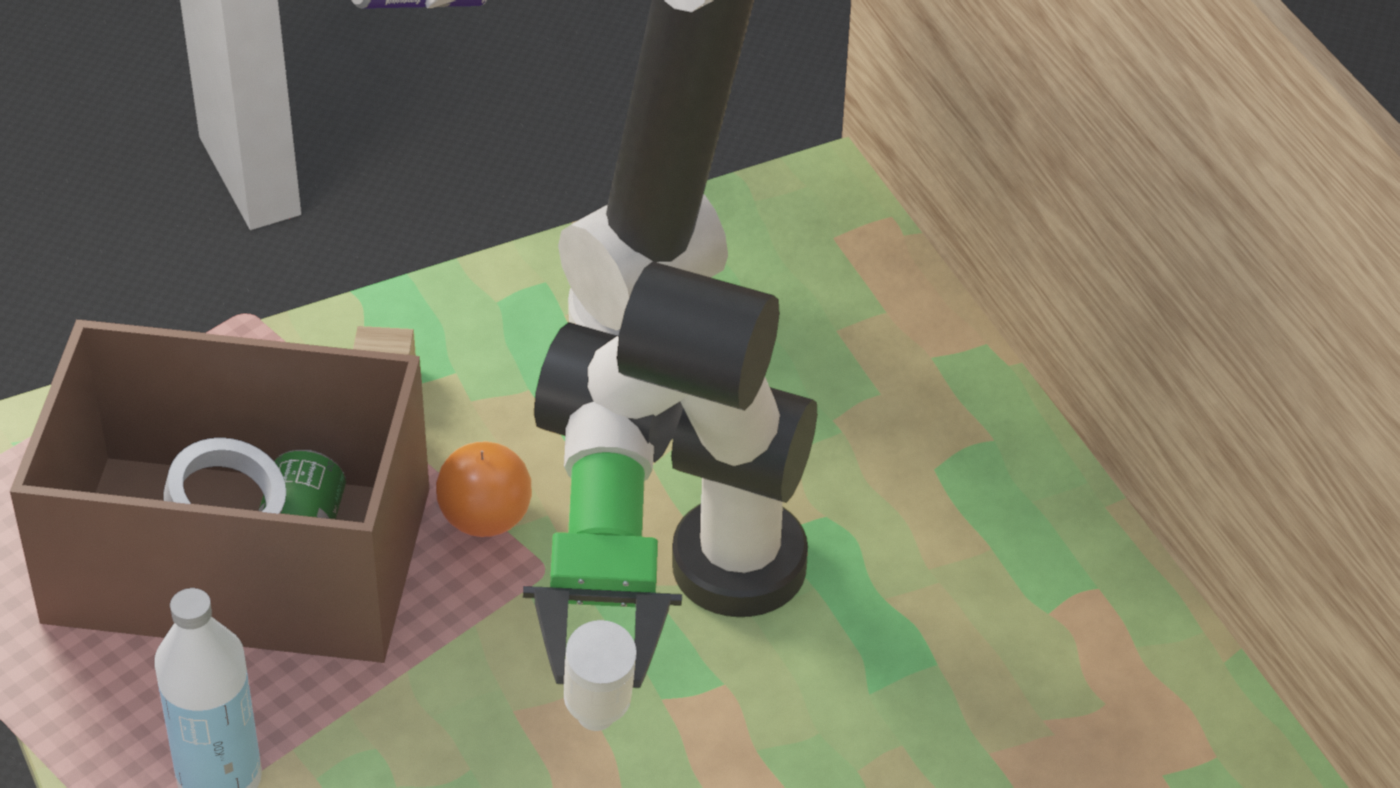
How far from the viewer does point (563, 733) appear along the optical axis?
246.2 cm

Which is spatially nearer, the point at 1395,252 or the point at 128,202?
the point at 1395,252

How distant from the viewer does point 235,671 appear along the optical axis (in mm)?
2304

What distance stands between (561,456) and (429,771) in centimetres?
36.5

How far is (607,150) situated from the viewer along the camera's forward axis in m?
4.33

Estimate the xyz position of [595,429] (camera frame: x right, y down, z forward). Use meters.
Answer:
(-0.081, 0.028, 2.302)

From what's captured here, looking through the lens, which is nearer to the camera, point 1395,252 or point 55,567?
point 1395,252

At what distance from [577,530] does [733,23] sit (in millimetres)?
448

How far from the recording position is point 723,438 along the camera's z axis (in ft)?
7.74

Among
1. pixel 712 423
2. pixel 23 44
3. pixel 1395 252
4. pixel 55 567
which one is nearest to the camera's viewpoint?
pixel 1395 252

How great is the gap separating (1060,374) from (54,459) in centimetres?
89.9

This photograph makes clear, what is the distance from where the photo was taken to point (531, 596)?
7.417 feet

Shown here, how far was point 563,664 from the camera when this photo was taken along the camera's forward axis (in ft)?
7.29

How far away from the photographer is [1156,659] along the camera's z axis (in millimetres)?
2527

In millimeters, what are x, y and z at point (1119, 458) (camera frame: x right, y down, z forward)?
(374, 58, 2642)

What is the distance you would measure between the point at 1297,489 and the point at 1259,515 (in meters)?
0.08

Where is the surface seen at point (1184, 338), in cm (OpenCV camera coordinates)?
(40.2, -4.6, 245.9)

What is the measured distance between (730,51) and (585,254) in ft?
1.04

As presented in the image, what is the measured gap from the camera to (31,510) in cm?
242.4

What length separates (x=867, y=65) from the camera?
9.468 ft

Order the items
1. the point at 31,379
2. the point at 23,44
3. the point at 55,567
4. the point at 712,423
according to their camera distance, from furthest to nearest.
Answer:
the point at 23,44
the point at 31,379
the point at 55,567
the point at 712,423

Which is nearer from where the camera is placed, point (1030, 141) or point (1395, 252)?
point (1395, 252)

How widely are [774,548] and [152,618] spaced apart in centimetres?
53.2
